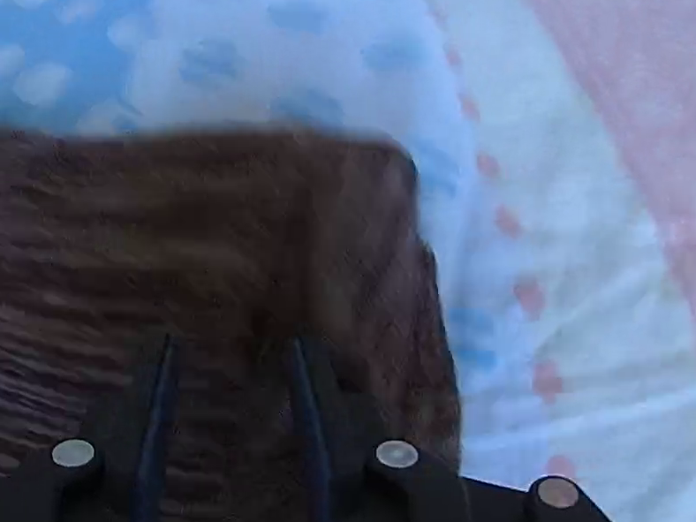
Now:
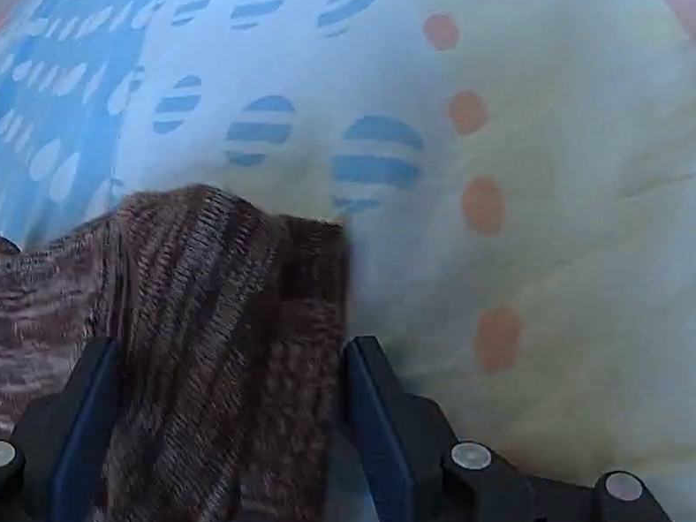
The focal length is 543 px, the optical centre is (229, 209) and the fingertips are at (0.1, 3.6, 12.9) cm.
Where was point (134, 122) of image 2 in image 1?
[152, 60]
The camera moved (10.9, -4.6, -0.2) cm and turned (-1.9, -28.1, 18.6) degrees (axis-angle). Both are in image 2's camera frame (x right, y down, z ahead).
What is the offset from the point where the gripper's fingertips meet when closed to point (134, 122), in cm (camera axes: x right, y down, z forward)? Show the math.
In image 1: (152, 60)
Lens distortion: small
Corrected for the turn = (152, 60) rotated by (1.9, 28.1, -18.6) degrees = (372, 25)
Parallax in x = 372 - 134 = 238 px
Pixels from centre = 372 - 229 = 143 px
Depth = (focal length * move right - pixels from centre * move ahead) / parallax = (543 * 10.9 - 143 * (-0.2)) / 238 = (5918.7 - (-28.6)) / 238 = 5947.3 / 238 = 25.0 cm
Right of the camera = (x - centre x) * depth / focal length = (134 - 229) * 25.0 / 543 = -4.4 cm
Down from the camera = (y - centre y) * depth / focal length = (122 - 209) * 25.0 / 543 = -4.0 cm
Offset = (right, down, depth) - fingertips = (-4.4, -4.0, 25.0) - (0.1, 3.6, 12.9) = (-4.5, -7.6, 12.1) cm
Is that point where the fingertips would close? no
